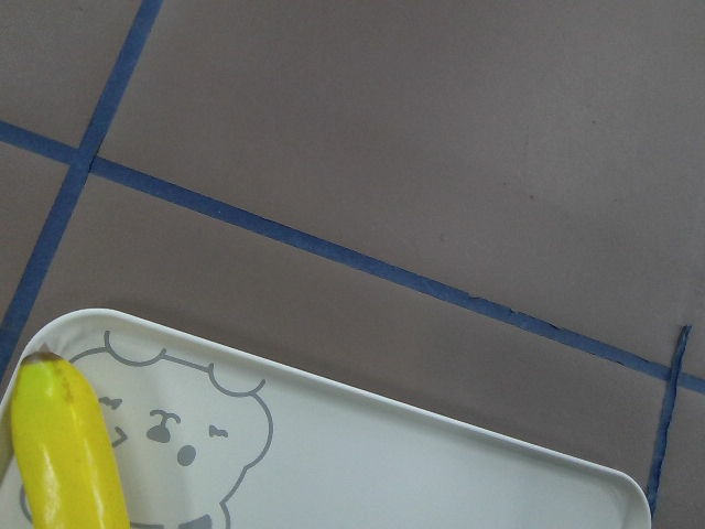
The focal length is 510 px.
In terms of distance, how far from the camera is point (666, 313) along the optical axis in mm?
360

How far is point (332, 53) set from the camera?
308mm

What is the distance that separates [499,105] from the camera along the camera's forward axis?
337 mm

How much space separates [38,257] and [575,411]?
0.326 m

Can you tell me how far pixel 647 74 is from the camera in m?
0.376

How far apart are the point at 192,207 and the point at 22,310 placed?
3.77 inches

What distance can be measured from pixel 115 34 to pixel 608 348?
355mm

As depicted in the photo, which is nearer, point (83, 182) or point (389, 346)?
point (83, 182)

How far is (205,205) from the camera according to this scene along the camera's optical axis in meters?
0.279

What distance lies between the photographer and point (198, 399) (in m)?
0.265

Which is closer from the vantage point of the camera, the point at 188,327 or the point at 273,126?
the point at 188,327

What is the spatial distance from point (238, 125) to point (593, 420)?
289 millimetres

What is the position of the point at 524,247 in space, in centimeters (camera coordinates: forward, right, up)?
(33.2, 11.2, 1.3)

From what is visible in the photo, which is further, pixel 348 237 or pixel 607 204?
pixel 607 204

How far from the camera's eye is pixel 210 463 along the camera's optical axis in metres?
0.264

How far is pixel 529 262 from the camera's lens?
1.090 feet

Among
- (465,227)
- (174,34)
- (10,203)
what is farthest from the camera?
(465,227)

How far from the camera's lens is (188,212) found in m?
0.276

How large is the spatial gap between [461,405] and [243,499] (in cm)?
13.5

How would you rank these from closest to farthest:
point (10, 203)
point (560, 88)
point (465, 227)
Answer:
1. point (10, 203)
2. point (465, 227)
3. point (560, 88)

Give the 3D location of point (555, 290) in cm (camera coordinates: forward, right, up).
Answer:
(33.6, 13.3, -1.5)

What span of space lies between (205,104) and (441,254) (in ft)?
0.532

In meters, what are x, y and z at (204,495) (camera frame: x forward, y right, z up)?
(0.261, -0.076, -0.116)
